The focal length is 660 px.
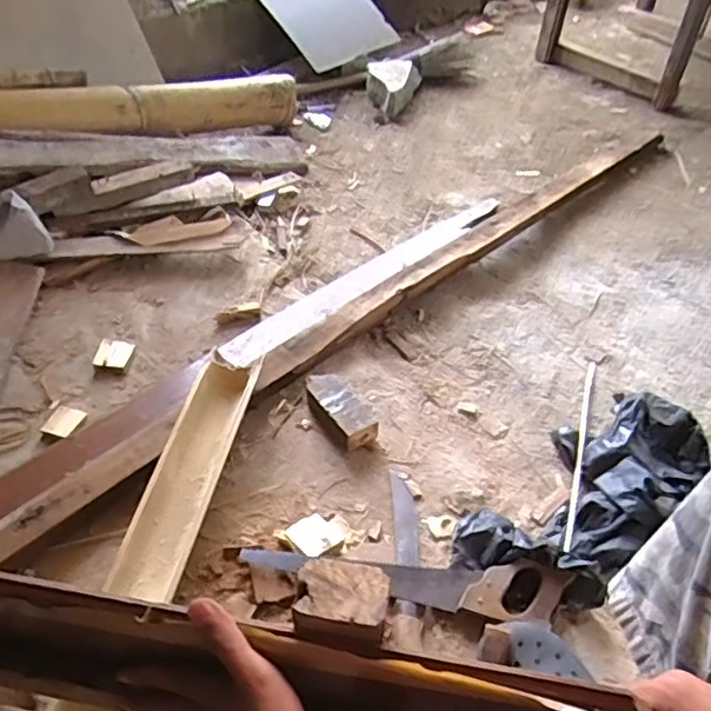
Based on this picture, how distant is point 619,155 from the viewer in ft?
5.94

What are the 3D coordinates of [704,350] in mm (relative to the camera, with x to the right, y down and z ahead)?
(660, -5, 1286)

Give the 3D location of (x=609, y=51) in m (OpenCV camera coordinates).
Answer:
(0.838, -1.002, 2.329)

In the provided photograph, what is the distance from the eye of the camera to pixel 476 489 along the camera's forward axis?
99.8 centimetres

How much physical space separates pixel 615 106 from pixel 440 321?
1218 mm

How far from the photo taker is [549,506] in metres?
1.00

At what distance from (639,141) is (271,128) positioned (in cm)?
100.5

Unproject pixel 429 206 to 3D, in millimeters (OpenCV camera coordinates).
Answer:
(174, -353, 1632)

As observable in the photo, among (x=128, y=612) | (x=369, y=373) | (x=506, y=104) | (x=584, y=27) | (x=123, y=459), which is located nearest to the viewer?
(x=128, y=612)

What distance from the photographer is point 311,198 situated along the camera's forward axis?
1618 mm

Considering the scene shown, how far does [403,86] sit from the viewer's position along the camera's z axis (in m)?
1.94

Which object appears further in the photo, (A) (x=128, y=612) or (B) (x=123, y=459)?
(B) (x=123, y=459)

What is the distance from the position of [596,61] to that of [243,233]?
150.5 cm

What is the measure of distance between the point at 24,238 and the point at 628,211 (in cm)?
135.5

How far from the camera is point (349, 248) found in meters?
1.48

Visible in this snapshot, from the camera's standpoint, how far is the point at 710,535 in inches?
22.69

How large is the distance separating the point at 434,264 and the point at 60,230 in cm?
77.6

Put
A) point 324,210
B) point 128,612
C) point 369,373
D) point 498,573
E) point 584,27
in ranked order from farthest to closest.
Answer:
1. point 584,27
2. point 324,210
3. point 369,373
4. point 498,573
5. point 128,612

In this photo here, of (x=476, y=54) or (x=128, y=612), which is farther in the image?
(x=476, y=54)

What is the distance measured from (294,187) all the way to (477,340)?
0.64 meters

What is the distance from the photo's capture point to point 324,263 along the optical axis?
1.44 metres

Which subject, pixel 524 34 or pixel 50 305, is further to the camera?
pixel 524 34

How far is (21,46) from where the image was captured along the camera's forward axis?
159.3 cm
